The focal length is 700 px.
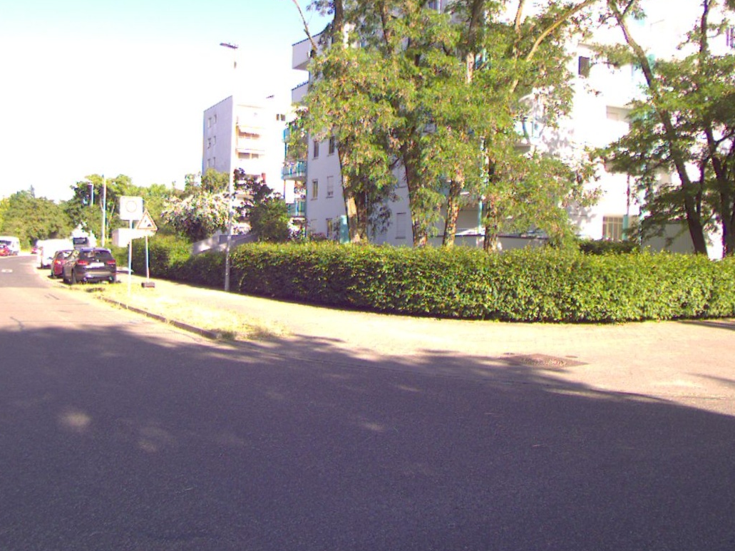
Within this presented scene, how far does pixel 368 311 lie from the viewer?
55.9 ft

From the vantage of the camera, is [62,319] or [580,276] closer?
[62,319]

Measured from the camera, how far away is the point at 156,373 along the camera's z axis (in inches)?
333

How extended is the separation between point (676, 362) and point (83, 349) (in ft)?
29.4

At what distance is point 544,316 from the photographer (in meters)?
16.6

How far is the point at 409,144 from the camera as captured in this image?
2281 cm

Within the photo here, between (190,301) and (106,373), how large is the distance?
9.97 meters

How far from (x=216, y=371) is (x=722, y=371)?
733 cm

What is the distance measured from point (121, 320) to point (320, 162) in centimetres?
3511

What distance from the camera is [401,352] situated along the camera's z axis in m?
11.5

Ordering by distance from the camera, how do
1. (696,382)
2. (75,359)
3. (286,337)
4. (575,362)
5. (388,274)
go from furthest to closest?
(388,274)
(286,337)
(575,362)
(696,382)
(75,359)

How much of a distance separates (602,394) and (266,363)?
4.25 metres

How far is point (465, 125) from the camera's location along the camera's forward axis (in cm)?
1940

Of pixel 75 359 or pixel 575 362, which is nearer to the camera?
pixel 75 359

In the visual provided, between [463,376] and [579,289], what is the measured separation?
732cm

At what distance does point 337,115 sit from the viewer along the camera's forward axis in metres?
19.8

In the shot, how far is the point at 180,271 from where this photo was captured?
31196 mm

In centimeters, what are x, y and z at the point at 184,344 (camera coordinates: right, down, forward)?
(-302, 110, 1128)

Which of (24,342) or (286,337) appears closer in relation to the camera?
(24,342)

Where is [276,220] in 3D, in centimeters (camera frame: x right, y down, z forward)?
(-535, -306, 4034)

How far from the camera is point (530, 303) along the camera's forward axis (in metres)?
16.2

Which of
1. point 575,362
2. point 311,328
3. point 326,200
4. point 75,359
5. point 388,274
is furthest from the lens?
point 326,200

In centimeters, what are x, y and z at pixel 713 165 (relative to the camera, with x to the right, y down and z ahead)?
(1290, -402, 2855)
